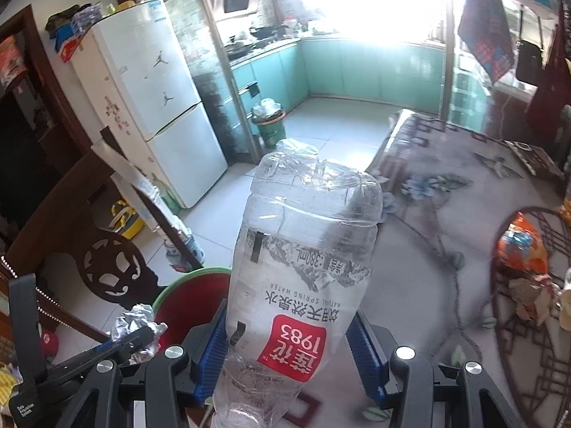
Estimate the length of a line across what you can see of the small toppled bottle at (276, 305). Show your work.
Real size ≈ 5.2 cm
Edges: (228, 298), (352, 318)
Apparent size = √((352 − 228)² + (318 − 298)²) = 126 px
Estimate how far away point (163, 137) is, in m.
1.252
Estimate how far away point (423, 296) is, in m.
0.265
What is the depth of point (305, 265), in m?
0.092
